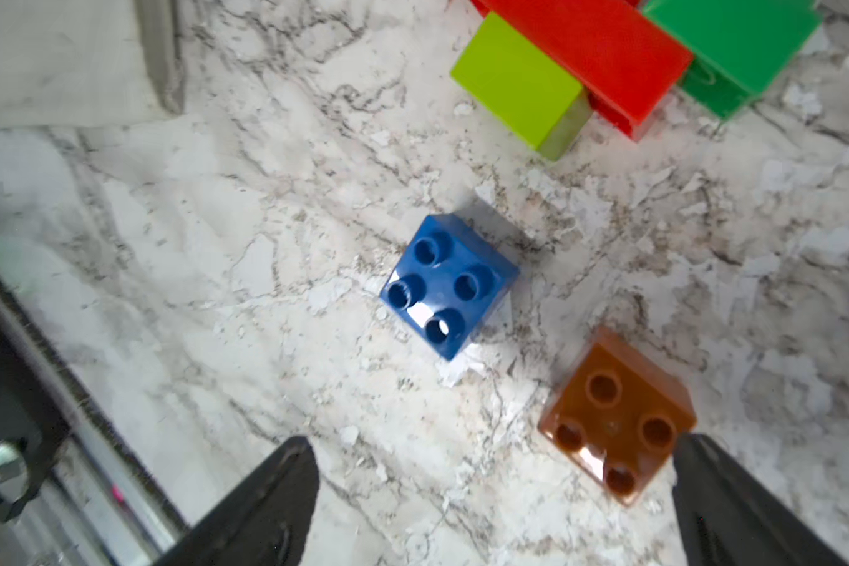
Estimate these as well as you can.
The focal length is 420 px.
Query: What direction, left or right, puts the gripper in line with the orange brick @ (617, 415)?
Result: right
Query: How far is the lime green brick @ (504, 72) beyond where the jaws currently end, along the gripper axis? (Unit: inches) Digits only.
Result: 2.0
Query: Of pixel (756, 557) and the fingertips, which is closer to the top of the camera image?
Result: The fingertips.
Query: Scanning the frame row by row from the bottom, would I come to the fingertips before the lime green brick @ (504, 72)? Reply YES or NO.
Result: YES.
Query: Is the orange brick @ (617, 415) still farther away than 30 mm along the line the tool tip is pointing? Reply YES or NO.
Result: NO.
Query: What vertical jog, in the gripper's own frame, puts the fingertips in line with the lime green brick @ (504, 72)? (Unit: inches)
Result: up 2.8
